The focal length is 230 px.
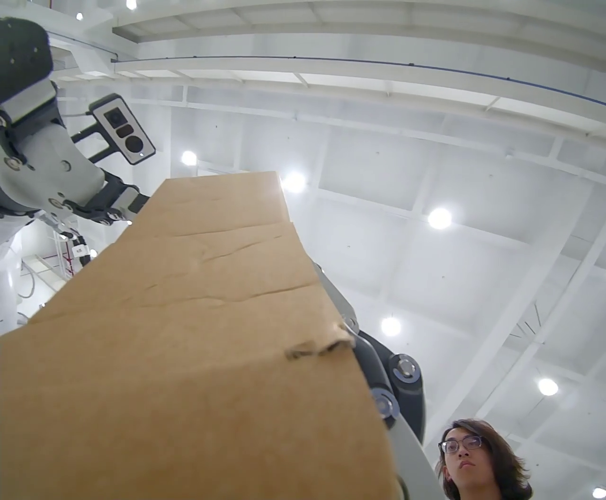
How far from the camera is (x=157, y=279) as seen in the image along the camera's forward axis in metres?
0.073

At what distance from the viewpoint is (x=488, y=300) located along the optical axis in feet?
16.186

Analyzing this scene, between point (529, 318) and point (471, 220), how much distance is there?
2.265 metres

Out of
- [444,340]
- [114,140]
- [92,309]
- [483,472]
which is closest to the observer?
[92,309]

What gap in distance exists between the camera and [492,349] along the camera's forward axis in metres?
4.742

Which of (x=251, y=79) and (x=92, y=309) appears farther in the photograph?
(x=251, y=79)

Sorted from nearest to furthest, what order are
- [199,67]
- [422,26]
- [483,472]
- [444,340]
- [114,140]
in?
[114,140] < [483,472] < [422,26] < [199,67] < [444,340]

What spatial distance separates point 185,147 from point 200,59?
2141 millimetres

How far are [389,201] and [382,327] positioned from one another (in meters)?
3.196

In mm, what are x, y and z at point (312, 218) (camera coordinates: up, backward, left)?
(940, -5762, -437)

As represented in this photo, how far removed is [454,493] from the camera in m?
0.566

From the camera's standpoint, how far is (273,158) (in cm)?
567.8

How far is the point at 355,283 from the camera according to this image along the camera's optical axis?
586.7 centimetres

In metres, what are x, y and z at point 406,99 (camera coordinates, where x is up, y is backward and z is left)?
(3.253, -4.539, -2.323)

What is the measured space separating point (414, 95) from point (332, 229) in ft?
10.744

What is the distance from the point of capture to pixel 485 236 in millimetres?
4590

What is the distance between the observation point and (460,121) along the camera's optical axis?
172.84 inches

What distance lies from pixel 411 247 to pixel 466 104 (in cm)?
302.2

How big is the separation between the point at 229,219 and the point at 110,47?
8.248 m

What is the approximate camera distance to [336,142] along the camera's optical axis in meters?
5.351

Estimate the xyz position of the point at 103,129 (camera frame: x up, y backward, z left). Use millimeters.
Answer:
(127, -213, 191)

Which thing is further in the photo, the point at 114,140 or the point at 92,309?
the point at 114,140
